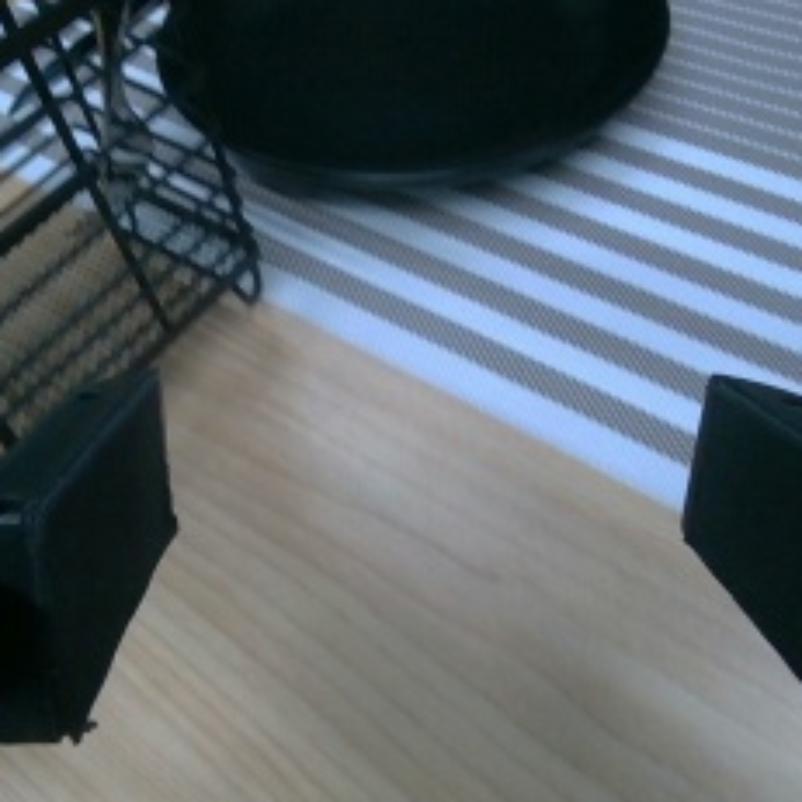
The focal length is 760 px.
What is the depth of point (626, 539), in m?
0.210
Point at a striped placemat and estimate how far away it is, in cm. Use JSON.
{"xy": [751, 241], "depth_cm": 26.5}
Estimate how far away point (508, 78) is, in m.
0.314
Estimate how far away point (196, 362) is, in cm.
25.8
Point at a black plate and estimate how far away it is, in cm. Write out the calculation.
Pixel: (373, 78)
Opposite edges: (164, 78), (647, 78)
Size in the image = 647 - 164 = 483 px
Real size ~ 18.8 cm
Distance = focal length * real size / size in the image = 760 * 18.8 / 483 = 29.6 cm
